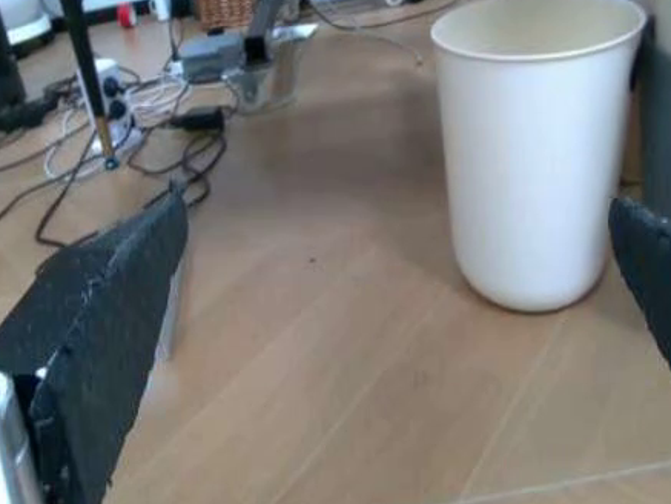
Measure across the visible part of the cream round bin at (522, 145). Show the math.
Physical span: about 18.9 cm
Edges: (442, 131), (619, 162)
Apparent span = sqrt((619 - 442)^2 + (162 - 131)^2) = 180 px
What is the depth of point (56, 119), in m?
1.473
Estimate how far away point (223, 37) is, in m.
1.551
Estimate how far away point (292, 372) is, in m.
0.592
